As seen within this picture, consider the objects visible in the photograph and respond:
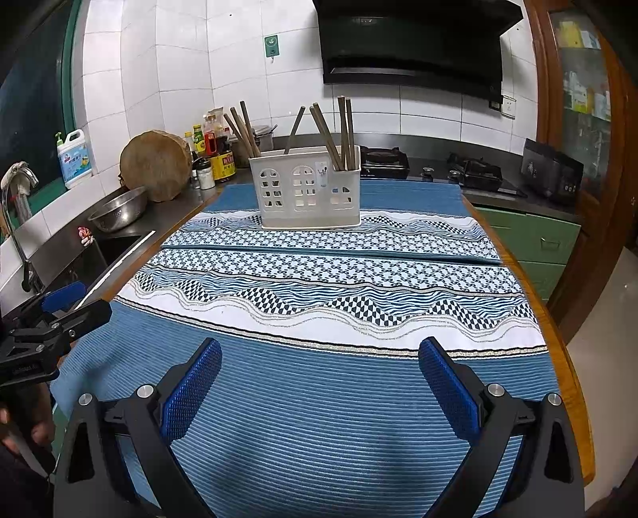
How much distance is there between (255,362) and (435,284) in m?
0.245

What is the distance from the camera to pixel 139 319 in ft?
0.968

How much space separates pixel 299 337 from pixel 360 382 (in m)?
0.084

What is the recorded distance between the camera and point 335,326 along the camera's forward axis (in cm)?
27.1

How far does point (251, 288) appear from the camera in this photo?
33.4 centimetres

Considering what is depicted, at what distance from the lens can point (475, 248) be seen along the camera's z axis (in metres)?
0.365

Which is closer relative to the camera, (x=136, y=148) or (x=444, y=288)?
(x=444, y=288)

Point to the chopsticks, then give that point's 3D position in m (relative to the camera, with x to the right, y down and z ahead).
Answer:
(345, 128), at (0.040, -0.209, 0.314)

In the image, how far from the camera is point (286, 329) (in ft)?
0.892

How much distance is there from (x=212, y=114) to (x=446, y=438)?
1436mm

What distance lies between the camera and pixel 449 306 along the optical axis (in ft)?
0.892

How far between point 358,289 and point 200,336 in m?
0.209

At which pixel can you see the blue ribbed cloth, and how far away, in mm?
[319,418], 187 mm

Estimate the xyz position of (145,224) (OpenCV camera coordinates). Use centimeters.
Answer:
(-56.2, -15.1, 64.9)

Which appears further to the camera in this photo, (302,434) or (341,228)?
(341,228)

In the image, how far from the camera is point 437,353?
0.294ft

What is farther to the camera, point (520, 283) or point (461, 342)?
point (520, 283)

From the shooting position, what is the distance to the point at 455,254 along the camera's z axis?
35.1cm

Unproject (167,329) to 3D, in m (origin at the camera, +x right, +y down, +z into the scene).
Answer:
(-0.202, 0.078, 0.279)
